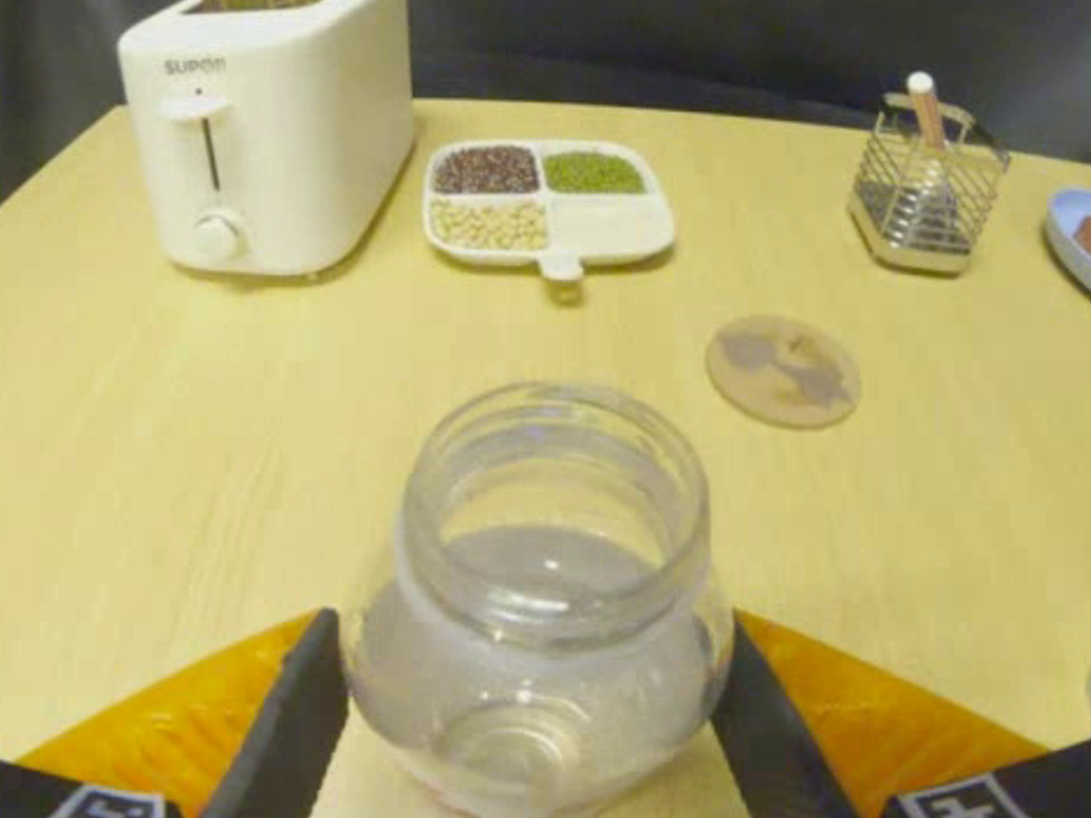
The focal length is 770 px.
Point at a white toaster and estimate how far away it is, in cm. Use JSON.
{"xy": [259, 87], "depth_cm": 31.7}
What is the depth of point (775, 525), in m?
0.303
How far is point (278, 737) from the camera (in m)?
0.098
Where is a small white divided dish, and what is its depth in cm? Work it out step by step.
Location: (602, 227)
Edges: (422, 207), (672, 214)
Size in the image = √((672 - 422)² + (214 - 207)²) = 250 px
Physical size ≈ 15.1 cm
Distance = focal length · physical size / size in the image = 770 · 15.1 / 250 = 46.5 cm
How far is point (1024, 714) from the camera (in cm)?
23.1
